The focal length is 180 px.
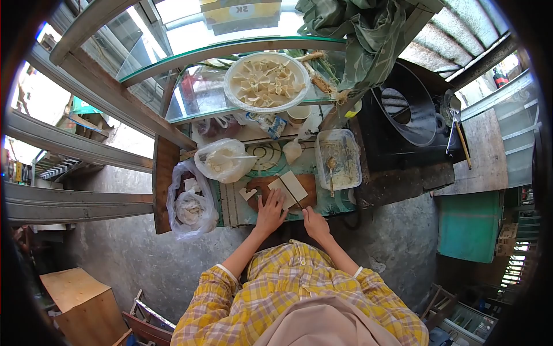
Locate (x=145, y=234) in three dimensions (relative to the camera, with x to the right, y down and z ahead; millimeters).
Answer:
(-1219, 591, 1231)

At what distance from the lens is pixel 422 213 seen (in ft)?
4.881

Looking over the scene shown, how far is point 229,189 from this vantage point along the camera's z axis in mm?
589

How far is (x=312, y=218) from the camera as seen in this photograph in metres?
0.515

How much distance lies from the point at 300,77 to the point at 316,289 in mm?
476

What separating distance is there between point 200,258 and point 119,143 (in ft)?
4.717

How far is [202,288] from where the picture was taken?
27.7 centimetres

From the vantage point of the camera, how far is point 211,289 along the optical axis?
280mm

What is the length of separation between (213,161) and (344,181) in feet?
1.479

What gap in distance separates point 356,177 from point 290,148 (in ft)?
0.825

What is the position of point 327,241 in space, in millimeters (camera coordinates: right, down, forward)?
(141, 198, 455)

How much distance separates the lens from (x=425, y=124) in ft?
1.746

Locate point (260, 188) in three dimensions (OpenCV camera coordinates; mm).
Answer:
(-53, 60, 582)

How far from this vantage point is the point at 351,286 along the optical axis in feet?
0.827

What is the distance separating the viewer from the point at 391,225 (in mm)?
1425

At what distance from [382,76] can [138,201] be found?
0.624 m

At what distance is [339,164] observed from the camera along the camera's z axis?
0.632 metres

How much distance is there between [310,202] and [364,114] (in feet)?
1.308

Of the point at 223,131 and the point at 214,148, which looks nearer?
the point at 214,148
